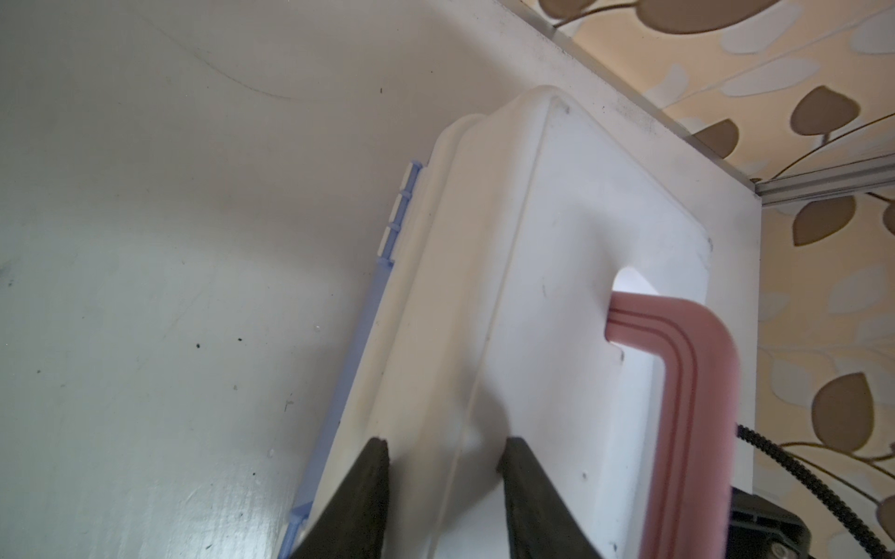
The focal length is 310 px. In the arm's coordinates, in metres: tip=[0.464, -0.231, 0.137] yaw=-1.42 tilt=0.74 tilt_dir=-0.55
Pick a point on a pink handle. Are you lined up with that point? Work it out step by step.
Pink handle: pixel (669, 327)
Spot straight below the gripper: (443, 459)
Gap right in the picture ≈ 0.056 m
Gap up in the picture ≈ 0.037 m
Picture right, in the arm's axes = (cos(yaw), sin(yaw)) = (cos(-1.42), sin(-1.42)) = (0.150, -0.989)
Picture up, in the arm's axes = (-sin(yaw), cos(yaw)) = (0.989, 0.150)
Move = gap right * picture right + gap up * picture up = 0.056 * (0.150, -0.989) + 0.037 * (0.989, 0.150) = (0.045, -0.050) m
Goal = tip + move = (0.464, -0.231) + (0.045, -0.050) = (0.509, -0.281) m
Length of the move = sqrt(0.045^2 + (-0.050)^2) = 0.067 m
Lined up (within 0.02 m)? 0.067 >= 0.02, so no
